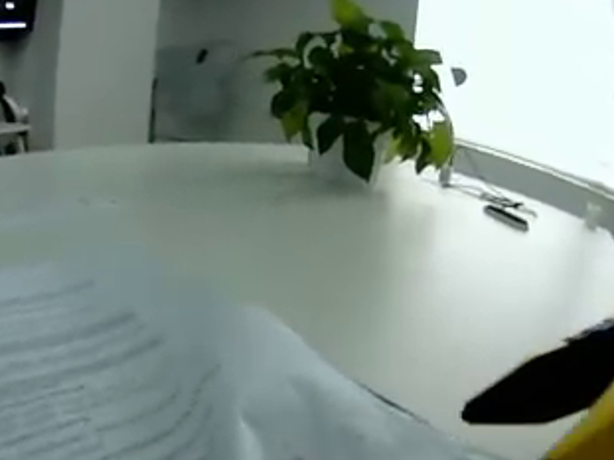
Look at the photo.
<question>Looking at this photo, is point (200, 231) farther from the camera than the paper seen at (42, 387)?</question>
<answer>yes</answer>
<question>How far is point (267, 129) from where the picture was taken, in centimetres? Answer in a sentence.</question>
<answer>Point (267, 129) has a depth from the camera of 295.5 centimetres.</answer>
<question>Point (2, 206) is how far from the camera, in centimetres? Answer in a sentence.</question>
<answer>The distance between the lens and point (2, 206) is 38.9 centimetres.</answer>
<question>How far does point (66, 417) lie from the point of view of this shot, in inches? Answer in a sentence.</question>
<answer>The depth of point (66, 417) is 4.8 inches.</answer>
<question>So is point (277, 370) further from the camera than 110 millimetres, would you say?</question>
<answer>yes</answer>
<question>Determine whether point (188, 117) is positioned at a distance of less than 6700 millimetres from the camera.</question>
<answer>yes</answer>
